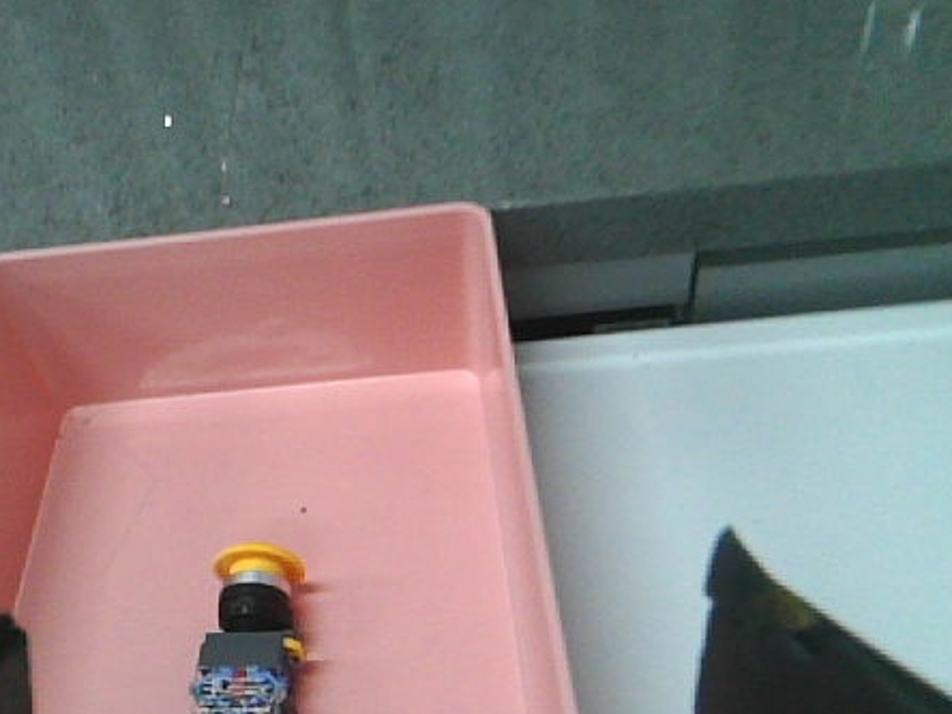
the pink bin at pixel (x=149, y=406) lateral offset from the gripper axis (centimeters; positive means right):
-10
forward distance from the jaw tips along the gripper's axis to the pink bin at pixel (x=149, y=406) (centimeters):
41
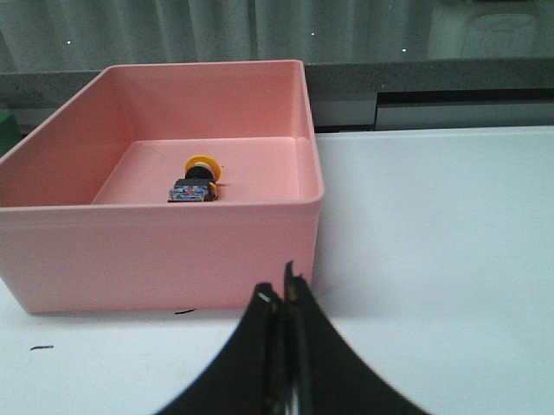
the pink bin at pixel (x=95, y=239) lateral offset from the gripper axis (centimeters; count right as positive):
-12
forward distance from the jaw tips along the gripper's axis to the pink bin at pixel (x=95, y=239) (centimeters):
15
